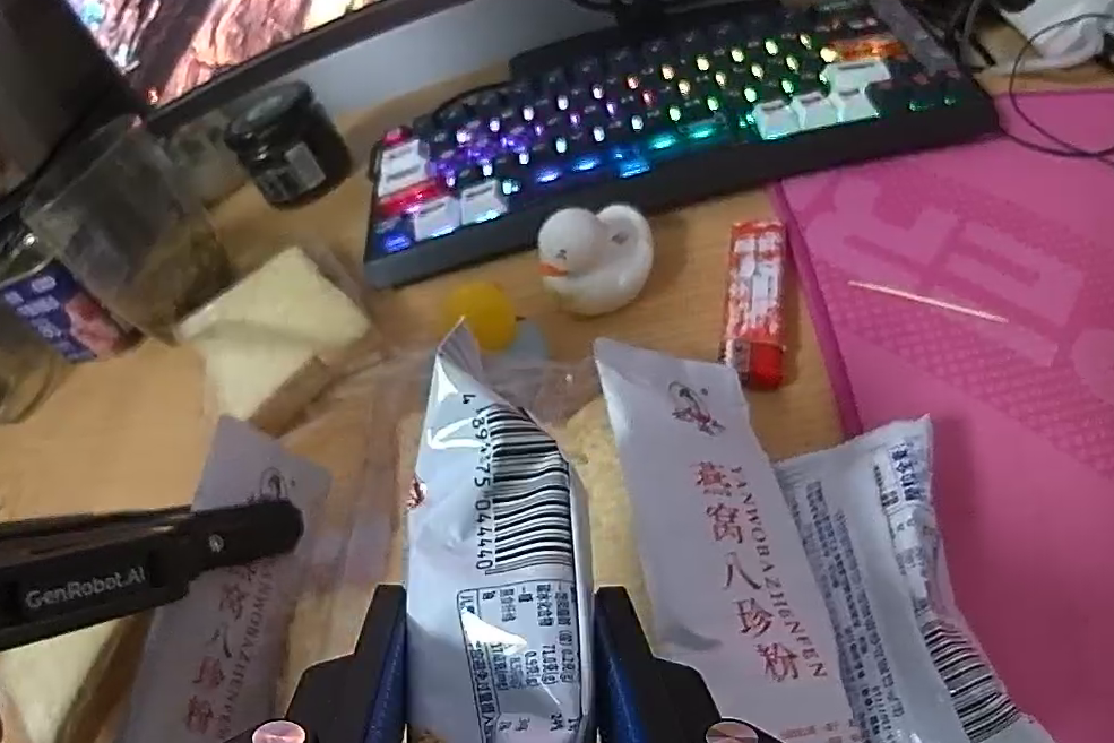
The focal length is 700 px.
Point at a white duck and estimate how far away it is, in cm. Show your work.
Pixel: (594, 257)
Endpoints: (594, 214), (601, 315)
Span in the image = √((601 − 594)² + (315 − 214)²) = 101 px
Real span ≈ 3.9 cm
Depth = focal length × real span ÷ span in the image = 700 × 3.9 ÷ 101 = 27.0 cm
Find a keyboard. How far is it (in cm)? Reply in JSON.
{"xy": [739, 98], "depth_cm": 27.8}
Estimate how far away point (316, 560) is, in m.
0.238
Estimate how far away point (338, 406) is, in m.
0.298
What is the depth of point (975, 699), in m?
0.117
